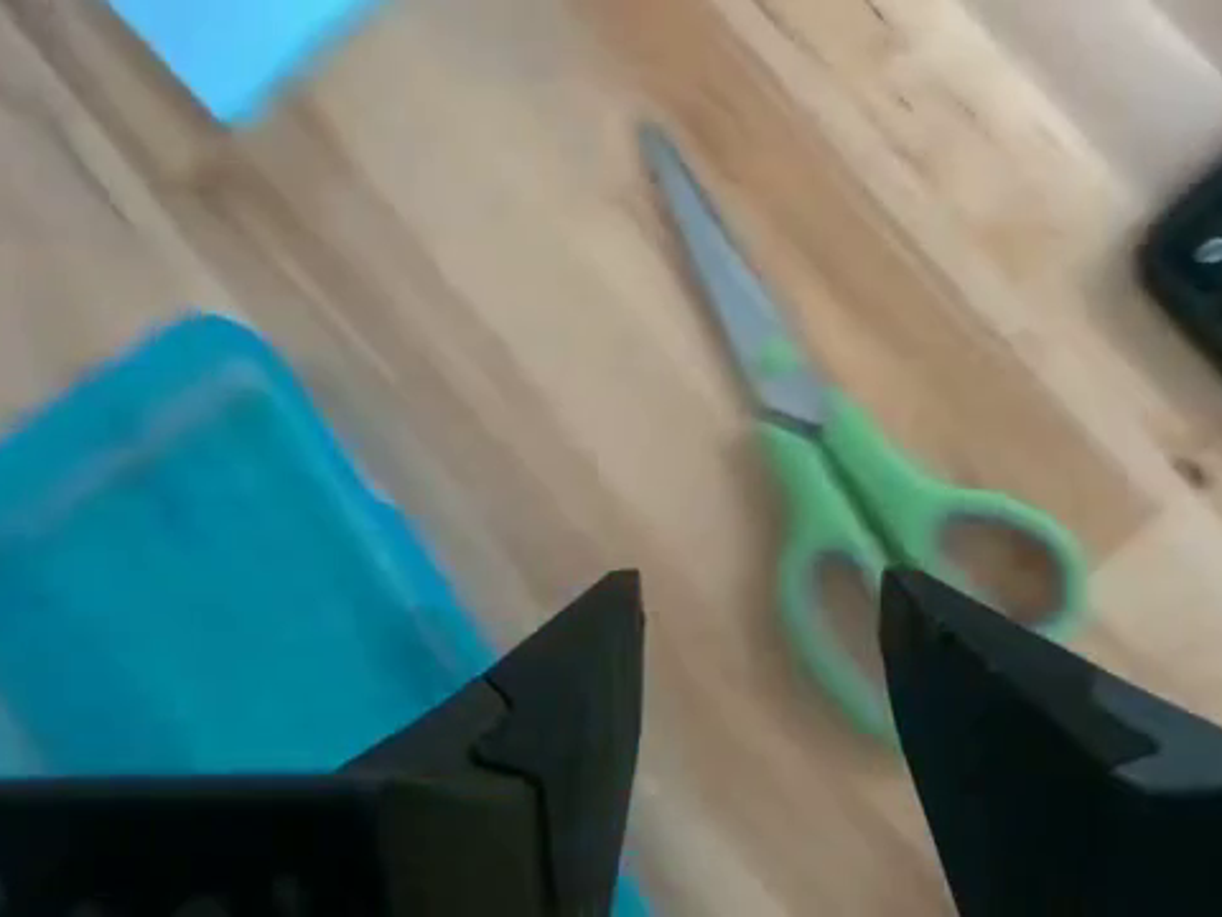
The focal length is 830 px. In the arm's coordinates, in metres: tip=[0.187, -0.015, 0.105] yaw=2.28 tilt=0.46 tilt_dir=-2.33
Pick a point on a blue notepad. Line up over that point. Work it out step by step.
Blue notepad: at (235, 47)
Where the gripper would land: (756, 575)
Error right in the picture ≈ -0.151 m
Error up in the picture ≈ 0.154 m
Picture right, in the arm's axes = (cos(yaw), sin(yaw)) = (cos(2.28), sin(2.28)) = (-0.651, 0.759)
Picture up, in the arm's axes = (-sin(yaw), cos(yaw)) = (-0.759, -0.651)
Move = error right * picture right + error up * picture up = -0.151 * (-0.651, 0.759) + 0.154 * (-0.759, -0.651) = (-0.019, -0.215) m
Target = tip + move = (0.187, -0.015) + (-0.019, -0.215) = (0.168, -0.230) m
Distance to move = sqrt((-0.019)^2 + (-0.215)^2) = 0.216 m
Lined up to begin with (within 0.02 m)? 0.216 >= 0.02, so no
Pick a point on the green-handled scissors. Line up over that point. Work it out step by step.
Green-handled scissors: at (874, 510)
Where the gripper would land: (756, 575)
Error right in the picture ≈ 0.033 m
Error up in the picture ≈ 0.017 m
Picture right, in the arm's axes = (cos(yaw), sin(yaw)) = (cos(2.28), sin(2.28)) = (-0.651, 0.759)
Picture up, in the arm's axes = (-sin(yaw), cos(yaw)) = (-0.759, -0.651)
Move = error right * picture right + error up * picture up = 0.033 * (-0.651, 0.759) + 0.017 * (-0.759, -0.651) = (-0.034, 0.014) m
Target = tip + move = (0.187, -0.015) + (-0.034, 0.014) = (0.153, -0.001) m
Distance to move = sqrt((-0.034)^2 + 0.014^2) = 0.037 m
Lined up to begin with (within 0.02 m)? 0.037 >= 0.02, so no
